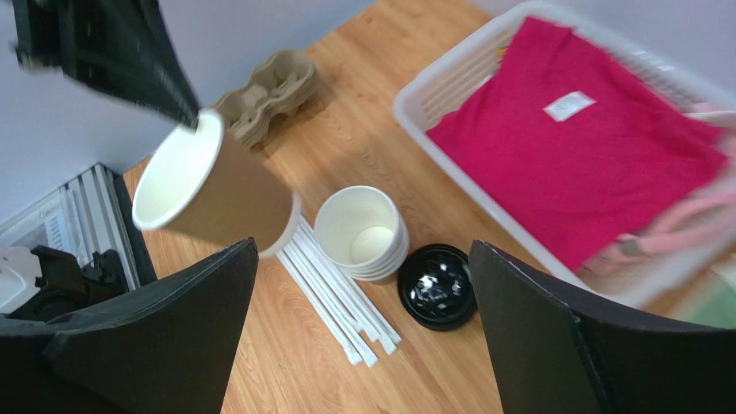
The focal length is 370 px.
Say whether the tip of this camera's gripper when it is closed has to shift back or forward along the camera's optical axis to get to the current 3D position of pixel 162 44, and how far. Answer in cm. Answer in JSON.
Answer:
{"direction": "forward", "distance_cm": 9.7}

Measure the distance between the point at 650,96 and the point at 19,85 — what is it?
858 mm

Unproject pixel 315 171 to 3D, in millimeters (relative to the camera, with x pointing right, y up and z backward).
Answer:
(-76, 55, -594)

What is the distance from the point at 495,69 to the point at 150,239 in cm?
60.5

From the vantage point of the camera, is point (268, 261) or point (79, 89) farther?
point (79, 89)

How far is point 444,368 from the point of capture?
43.3cm

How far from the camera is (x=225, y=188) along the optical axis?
0.230m

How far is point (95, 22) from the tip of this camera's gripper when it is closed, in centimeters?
23.2

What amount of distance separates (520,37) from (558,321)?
1.544ft

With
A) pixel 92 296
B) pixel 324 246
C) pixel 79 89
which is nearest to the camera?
pixel 324 246

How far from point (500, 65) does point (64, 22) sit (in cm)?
44.3

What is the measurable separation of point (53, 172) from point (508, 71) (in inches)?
31.81

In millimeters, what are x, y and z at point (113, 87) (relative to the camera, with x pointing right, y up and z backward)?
(-174, 82, -256)

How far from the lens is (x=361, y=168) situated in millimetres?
575

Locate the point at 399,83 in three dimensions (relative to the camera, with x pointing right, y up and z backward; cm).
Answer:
(6.1, 20.8, -63.0)

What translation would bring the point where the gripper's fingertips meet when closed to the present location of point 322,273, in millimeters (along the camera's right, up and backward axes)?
(-56, -78, -367)

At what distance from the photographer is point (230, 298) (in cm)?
12.2

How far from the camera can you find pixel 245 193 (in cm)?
24.4

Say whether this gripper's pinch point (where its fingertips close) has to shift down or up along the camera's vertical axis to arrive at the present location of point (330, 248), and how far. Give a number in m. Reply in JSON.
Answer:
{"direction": "down", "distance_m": 0.027}

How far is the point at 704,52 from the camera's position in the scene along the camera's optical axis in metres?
0.386

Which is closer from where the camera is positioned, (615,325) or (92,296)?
(615,325)

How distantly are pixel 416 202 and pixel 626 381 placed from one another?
47.2 cm

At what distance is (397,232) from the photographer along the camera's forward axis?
0.367 m

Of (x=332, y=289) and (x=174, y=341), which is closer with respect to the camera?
(x=174, y=341)

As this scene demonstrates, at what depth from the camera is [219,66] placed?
69.6 centimetres

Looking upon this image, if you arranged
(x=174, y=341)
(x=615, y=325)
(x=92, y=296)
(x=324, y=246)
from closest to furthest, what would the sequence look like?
(x=615, y=325) < (x=174, y=341) < (x=324, y=246) < (x=92, y=296)

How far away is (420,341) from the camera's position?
0.452 metres
